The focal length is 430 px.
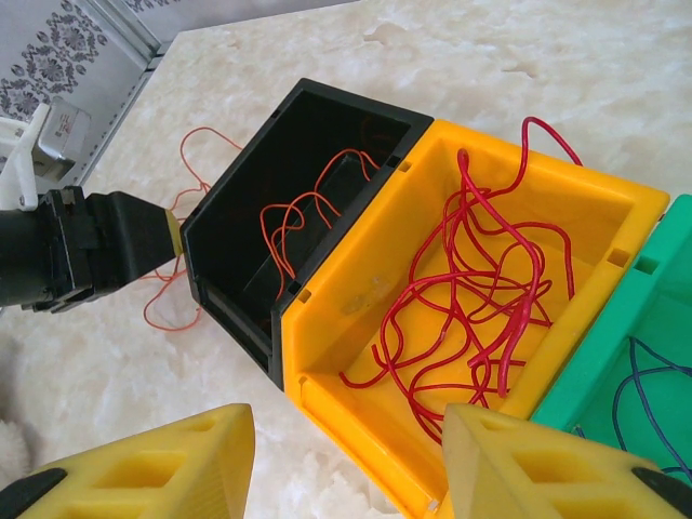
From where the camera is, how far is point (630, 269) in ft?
0.538

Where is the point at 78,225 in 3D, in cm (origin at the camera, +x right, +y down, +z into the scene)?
(-15.3, -2.2, 24.1)

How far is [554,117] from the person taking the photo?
11.68 inches

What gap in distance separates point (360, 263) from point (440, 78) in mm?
214

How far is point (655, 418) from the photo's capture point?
0.654 feet

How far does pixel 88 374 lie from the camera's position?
390 millimetres

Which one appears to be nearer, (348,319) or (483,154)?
(483,154)

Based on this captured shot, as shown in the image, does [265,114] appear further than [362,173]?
Yes

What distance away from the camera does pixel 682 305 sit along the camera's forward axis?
209 mm

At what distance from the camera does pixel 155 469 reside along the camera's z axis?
0.233ft

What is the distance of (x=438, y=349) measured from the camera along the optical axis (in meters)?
0.258

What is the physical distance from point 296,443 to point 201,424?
8.49 inches

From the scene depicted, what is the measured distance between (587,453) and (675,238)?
0.443 ft

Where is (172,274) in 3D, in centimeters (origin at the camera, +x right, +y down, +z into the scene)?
(-16.3, 0.9, 39.9)

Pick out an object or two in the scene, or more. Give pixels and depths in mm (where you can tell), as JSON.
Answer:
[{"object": "green bin", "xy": [589, 378], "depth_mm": 155}, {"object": "dark blue strand", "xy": [638, 378]}, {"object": "black bin", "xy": [233, 292]}]

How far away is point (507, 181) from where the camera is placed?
224mm

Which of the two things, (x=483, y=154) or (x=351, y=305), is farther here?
(x=351, y=305)

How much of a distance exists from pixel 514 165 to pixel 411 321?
4.46 inches
